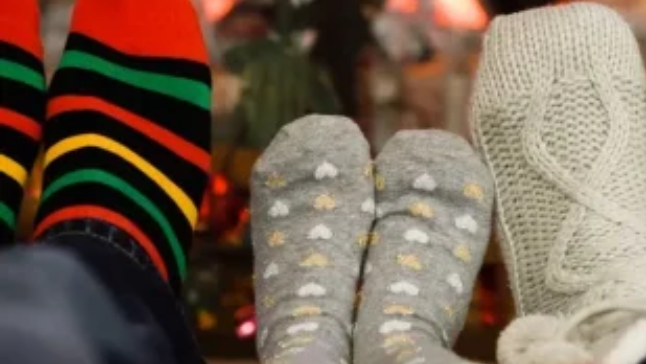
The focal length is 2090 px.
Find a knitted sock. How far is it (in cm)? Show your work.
Location: (573, 178)
Edge pixels: (552, 11), (586, 362)
Apparent size = √((586 − 552)² + (362 − 11)²) = 353 px
Real size ≈ 21.8 cm
Depth = focal length × real size / apparent size = 2090 × 21.8 / 353 = 129.1 cm
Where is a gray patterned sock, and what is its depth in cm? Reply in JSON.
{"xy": [421, 260], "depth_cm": 126.6}
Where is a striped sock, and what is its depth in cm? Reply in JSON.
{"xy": [130, 116], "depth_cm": 128.7}
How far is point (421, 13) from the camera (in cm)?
184.1
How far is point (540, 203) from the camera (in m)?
1.29
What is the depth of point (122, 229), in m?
1.17
